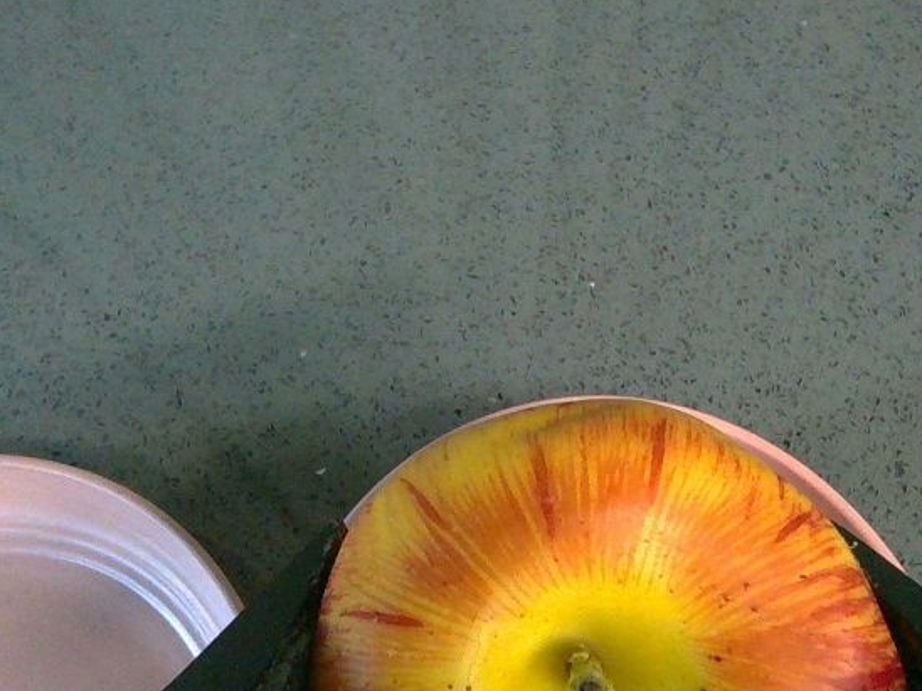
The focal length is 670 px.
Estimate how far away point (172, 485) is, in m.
0.20
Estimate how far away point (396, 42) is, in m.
0.31
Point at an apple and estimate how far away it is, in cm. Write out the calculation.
Position in the image: (584, 594)
Edge pixels: (327, 590), (870, 590)
Apparent size = 870 − 327 = 543 px
Real size ≈ 6.2 cm
Distance = focal length × real size ÷ apparent size = 670 × 6.2 ÷ 543 = 7.7 cm
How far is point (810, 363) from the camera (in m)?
0.22
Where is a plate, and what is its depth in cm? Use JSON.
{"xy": [98, 599], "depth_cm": 18.0}
